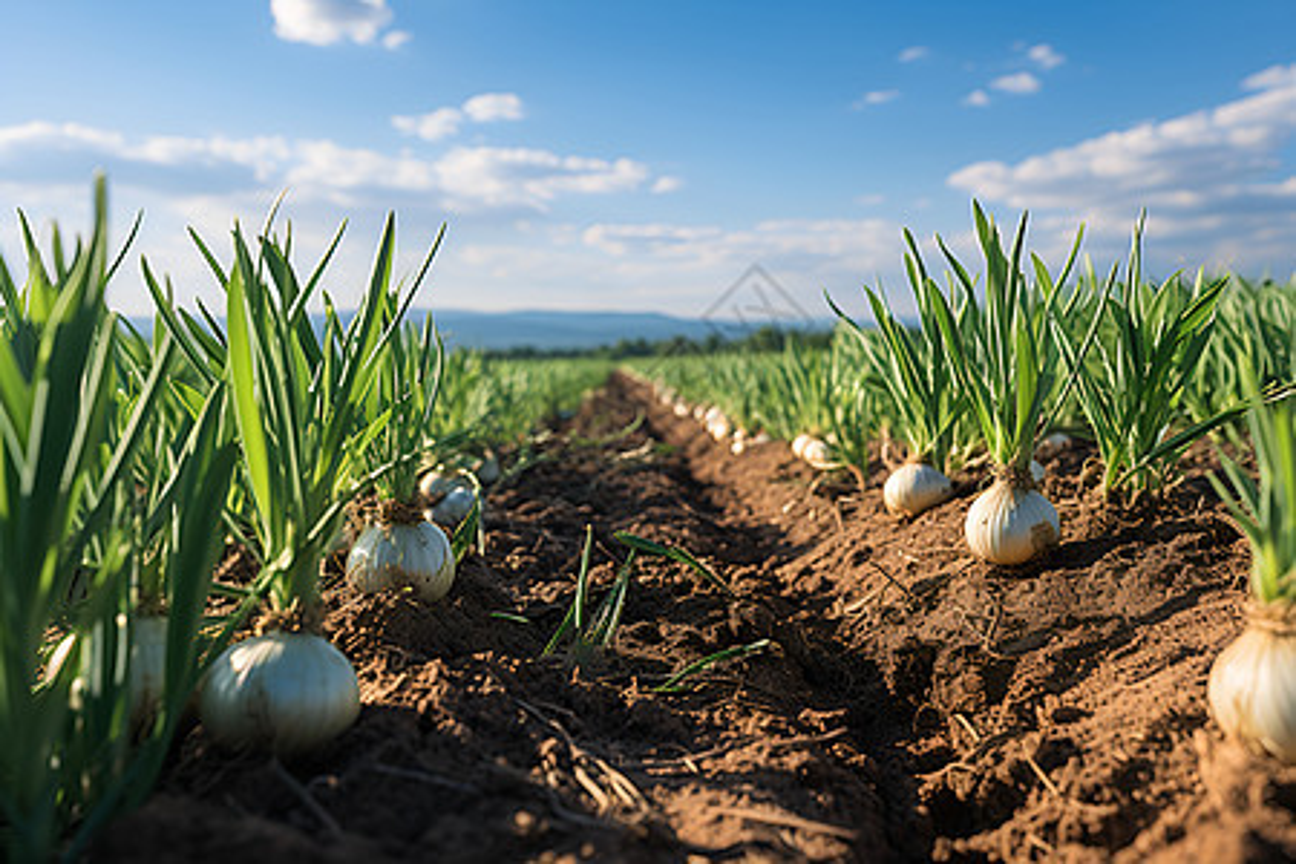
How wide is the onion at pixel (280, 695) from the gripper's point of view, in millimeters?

80 mm

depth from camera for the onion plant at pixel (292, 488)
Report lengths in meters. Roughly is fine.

0.59 m

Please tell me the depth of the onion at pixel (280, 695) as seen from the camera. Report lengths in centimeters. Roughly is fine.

56 cm

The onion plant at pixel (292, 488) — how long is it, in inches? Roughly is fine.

11 in

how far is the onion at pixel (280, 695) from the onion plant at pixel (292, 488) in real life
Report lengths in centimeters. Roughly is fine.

11 cm

